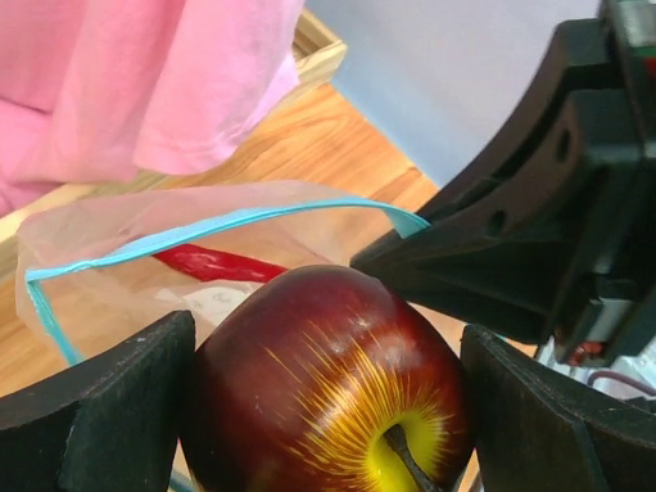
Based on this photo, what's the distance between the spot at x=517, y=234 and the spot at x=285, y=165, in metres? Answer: 0.440 m
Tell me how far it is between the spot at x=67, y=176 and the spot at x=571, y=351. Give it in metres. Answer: 0.342 m
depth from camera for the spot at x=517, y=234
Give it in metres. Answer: 0.140 m
